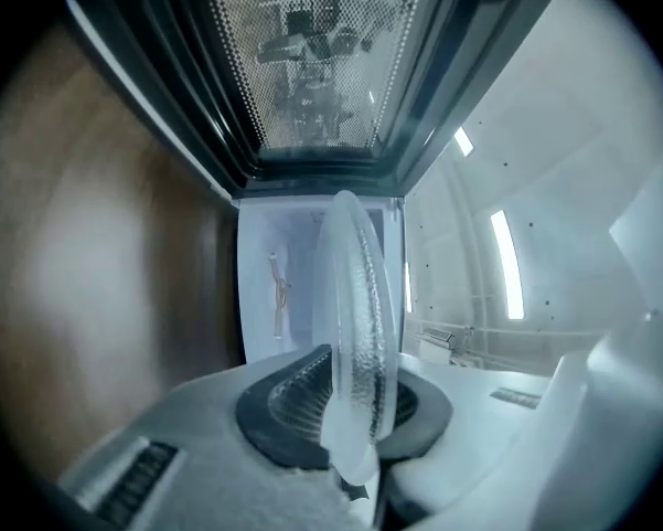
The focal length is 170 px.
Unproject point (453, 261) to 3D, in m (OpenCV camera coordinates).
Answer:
(2.579, -0.095, 3.049)

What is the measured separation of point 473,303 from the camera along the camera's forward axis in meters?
2.43

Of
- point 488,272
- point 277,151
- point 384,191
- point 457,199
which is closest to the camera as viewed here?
point 277,151

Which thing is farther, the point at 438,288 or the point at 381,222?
the point at 438,288

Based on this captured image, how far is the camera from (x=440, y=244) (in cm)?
350.0

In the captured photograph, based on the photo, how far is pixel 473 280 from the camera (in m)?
2.49

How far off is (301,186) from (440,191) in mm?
4425

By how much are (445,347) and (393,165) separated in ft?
11.22

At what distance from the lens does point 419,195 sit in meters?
4.25

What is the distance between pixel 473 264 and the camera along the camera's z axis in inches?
98.53

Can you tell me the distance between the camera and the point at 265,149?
0.545ft

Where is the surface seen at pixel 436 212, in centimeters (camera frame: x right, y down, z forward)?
(256.7, -130.5, 359.3)

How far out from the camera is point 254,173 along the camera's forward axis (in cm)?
18.6

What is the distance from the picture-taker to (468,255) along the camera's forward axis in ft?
8.68

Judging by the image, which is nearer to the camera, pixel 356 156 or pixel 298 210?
pixel 356 156

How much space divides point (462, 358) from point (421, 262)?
2701 millimetres

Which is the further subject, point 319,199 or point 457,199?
point 457,199

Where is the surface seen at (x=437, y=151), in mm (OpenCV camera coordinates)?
(107, -115, 132)

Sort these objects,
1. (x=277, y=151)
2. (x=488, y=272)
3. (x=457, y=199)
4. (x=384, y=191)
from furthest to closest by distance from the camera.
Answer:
1. (x=457, y=199)
2. (x=488, y=272)
3. (x=384, y=191)
4. (x=277, y=151)

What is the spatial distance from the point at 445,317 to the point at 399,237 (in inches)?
158.63

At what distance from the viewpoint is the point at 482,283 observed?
228.0 cm

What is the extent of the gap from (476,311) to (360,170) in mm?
3457

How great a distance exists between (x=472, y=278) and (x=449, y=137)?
3.47m
